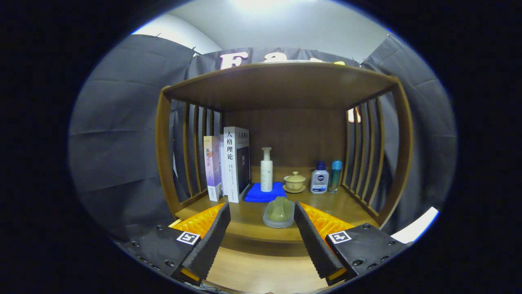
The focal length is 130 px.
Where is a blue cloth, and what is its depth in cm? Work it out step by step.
Location: (261, 194)
Opposite edges: (247, 193), (285, 191)
Span in pixels = sqrt((285 - 247)^2 + (193 - 191)^2) = 38 px
Actual span ≈ 12.6 cm
Distance = focal length * actual span / span in pixels = 130 * 12.6 / 38 = 43.1 cm
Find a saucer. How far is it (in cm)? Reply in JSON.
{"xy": [294, 192], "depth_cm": 44.8}
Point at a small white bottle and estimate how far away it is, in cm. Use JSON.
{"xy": [319, 178], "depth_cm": 42.9}
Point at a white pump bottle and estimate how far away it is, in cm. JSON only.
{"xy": [267, 169], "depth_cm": 44.9}
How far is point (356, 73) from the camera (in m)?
0.160
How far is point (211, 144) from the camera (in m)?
0.366
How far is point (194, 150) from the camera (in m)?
0.391
